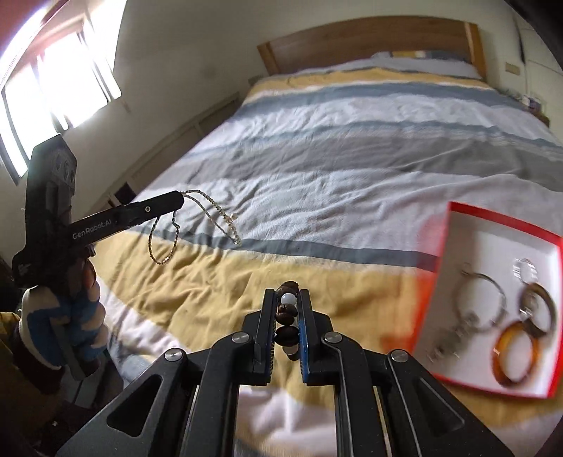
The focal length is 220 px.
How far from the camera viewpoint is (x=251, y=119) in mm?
939

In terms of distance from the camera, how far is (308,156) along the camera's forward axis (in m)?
0.463

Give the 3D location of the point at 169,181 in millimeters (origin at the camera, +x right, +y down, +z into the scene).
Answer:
(-443, -221, 712)

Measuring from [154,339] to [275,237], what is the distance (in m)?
0.257

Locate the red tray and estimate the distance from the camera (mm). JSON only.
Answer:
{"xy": [450, 218], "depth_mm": 227}

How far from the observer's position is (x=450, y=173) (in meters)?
0.286

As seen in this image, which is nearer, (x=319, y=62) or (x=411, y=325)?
(x=411, y=325)

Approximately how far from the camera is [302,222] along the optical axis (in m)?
0.326

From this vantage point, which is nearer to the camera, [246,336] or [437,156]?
[246,336]

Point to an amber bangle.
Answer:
(517, 354)

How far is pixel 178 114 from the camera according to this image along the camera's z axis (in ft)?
4.454

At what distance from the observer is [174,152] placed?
1.415 m

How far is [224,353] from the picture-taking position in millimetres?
69

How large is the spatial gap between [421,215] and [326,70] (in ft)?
4.584

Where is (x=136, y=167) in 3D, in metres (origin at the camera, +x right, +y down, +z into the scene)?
(-1.028, -0.498, 1.165)

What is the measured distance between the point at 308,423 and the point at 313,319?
0.479ft

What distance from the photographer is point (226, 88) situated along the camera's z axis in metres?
1.693

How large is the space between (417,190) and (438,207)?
0.156ft

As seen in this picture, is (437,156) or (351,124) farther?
(351,124)
